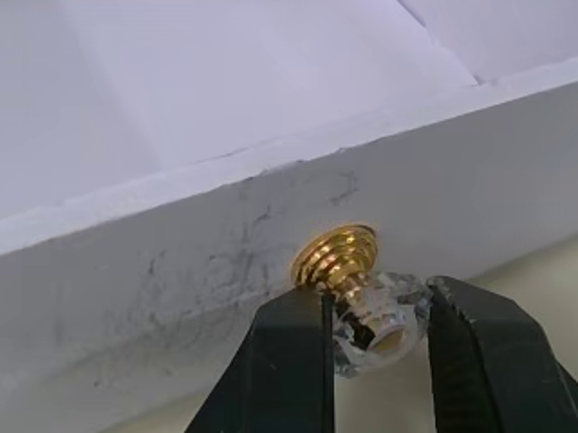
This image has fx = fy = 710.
Operator: Distance of the spot at pixel (145,428) from the lens? Reply in plain English.
Robot: It's 108 millimeters away.
Operator: Distance of the spot at pixel (300,370) from the lens? Reply in plain English.
Robot: It's 70 millimeters away.
Operator: Distance of the spot at pixel (268,26) from the lens? Reply in plain English.
Robot: It's 174 millimeters away.
Operator: Distance of the spot at pixel (452,224) from the lens? Reply in plain English.
Robot: It's 106 millimeters away.
Operator: Distance of the spot at pixel (367,17) from the lens? Reply in plain English.
Robot: It's 177 millimeters away.
Operator: Distance of the spot at pixel (309,56) from the lens? Reply in plain English.
Robot: It's 167 millimeters away.
